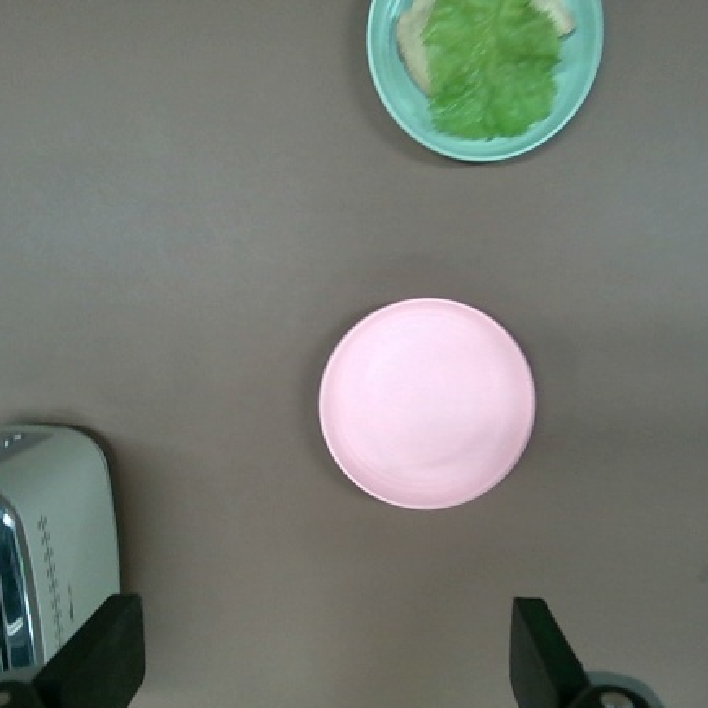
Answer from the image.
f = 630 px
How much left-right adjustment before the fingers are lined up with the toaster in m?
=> Left by 0.254 m
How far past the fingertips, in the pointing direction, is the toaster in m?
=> 0.284 m
